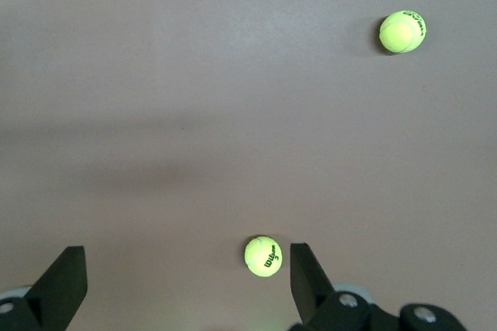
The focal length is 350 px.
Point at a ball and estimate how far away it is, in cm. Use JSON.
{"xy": [402, 31], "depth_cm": 54.5}
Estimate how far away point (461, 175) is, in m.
0.638
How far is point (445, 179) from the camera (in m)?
0.640
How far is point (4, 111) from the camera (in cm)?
63.6
